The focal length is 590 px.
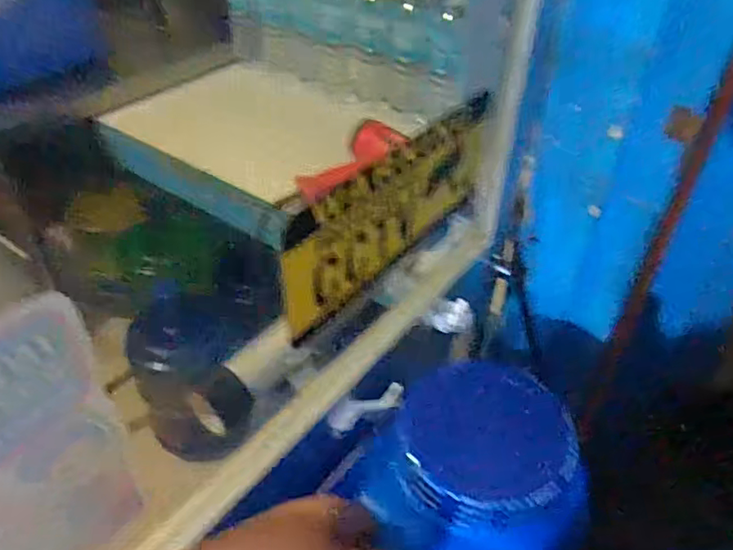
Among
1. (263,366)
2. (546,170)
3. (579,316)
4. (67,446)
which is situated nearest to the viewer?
(67,446)

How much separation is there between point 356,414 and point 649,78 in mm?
339

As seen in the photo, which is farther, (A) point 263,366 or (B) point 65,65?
(B) point 65,65

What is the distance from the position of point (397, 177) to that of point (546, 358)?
1.119ft

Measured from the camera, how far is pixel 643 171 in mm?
486

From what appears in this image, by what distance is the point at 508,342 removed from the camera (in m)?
0.654

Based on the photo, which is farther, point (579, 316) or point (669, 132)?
point (579, 316)

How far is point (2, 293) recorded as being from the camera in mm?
1502

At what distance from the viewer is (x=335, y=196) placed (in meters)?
0.325

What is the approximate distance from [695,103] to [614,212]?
110 mm

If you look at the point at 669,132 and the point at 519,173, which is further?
the point at 519,173

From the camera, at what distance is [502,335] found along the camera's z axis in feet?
2.152

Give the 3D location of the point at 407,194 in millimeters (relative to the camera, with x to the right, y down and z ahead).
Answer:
(28, -54, 389)

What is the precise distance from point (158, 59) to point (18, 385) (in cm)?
113.4

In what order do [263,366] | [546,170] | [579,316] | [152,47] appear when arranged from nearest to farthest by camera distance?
[263,366], [546,170], [579,316], [152,47]

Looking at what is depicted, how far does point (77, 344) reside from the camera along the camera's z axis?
227mm

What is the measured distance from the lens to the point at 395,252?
1.342 feet

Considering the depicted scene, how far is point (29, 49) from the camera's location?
3.477ft

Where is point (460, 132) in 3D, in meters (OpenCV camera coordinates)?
(0.066, -0.100, 0.410)

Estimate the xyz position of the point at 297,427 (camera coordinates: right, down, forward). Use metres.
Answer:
(-0.046, 0.103, 0.394)

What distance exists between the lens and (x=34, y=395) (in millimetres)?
223

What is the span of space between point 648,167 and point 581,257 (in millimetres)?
107

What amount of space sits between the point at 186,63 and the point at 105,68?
15.7cm
